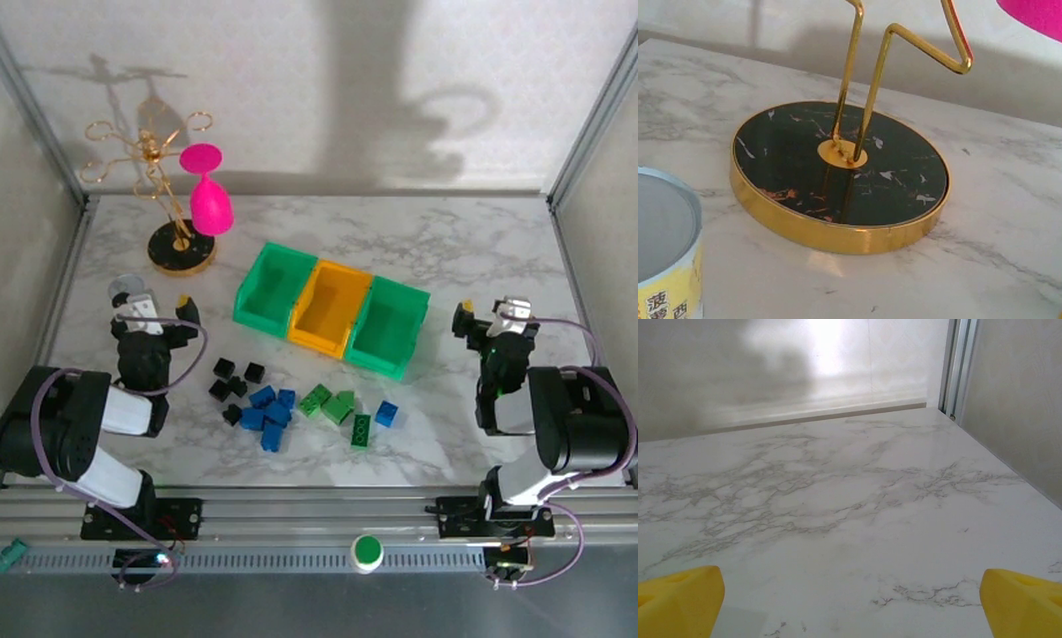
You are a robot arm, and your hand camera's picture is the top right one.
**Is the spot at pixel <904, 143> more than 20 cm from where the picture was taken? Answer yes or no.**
Yes

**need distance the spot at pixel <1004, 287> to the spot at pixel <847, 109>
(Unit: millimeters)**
It's about 184 mm.

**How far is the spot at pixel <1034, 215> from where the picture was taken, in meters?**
The camera is 0.338 m from the spot at pixel <1034, 215>.

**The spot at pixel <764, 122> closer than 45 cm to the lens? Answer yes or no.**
Yes

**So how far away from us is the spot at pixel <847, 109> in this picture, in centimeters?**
It's about 37.7 cm away.

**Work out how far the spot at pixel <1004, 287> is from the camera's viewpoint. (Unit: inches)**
10.7 in from the camera.

